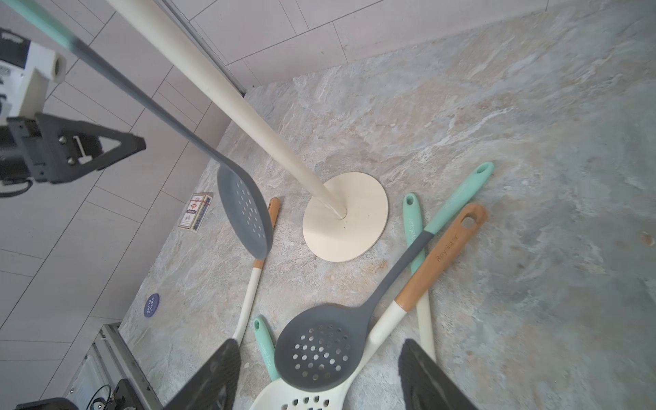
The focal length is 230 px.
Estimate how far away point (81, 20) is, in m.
0.50
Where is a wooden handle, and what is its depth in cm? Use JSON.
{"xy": [459, 234], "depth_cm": 23.3}
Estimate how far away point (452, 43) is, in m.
0.39
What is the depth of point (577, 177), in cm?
23.5
